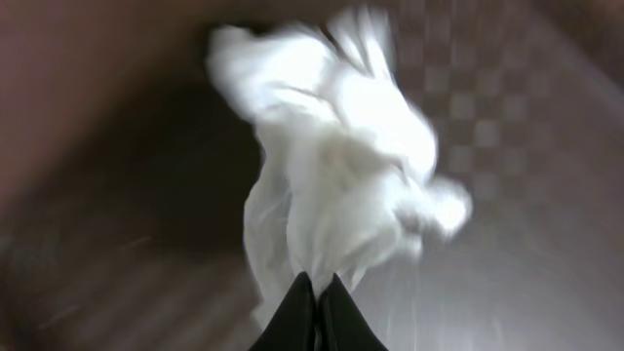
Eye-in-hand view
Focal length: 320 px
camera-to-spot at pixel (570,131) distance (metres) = 0.152
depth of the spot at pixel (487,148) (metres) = 0.152
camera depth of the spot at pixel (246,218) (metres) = 0.140
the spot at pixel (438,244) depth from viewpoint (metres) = 0.151
